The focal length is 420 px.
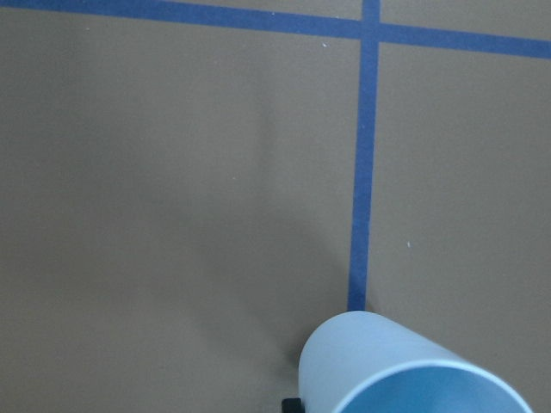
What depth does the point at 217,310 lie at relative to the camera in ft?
0.716

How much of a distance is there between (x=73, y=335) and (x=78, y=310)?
1.3 centimetres

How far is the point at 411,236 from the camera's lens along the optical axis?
0.760 ft

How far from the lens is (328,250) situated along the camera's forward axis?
0.225m

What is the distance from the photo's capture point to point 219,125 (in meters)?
0.215

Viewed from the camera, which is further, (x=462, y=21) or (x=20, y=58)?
(x=462, y=21)

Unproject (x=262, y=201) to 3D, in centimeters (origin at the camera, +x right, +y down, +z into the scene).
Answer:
(-2.6, -0.3, 21.9)

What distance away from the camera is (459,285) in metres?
0.237

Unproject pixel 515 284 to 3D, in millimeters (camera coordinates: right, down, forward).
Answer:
(117, 45, 241)

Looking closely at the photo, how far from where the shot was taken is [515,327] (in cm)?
24.3

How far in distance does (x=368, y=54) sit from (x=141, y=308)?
17.7cm

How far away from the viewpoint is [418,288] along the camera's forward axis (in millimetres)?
233

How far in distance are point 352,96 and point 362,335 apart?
12.2cm

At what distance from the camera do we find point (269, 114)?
0.716 feet

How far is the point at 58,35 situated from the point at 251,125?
0.102 meters

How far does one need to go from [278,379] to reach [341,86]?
159 millimetres

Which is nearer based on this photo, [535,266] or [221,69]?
[221,69]

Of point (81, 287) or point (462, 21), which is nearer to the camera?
point (81, 287)

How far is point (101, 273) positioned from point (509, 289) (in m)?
0.222

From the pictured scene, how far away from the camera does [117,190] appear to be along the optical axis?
20.9 centimetres

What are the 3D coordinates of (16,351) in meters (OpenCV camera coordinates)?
(-0.146, 0.072, 0.206)
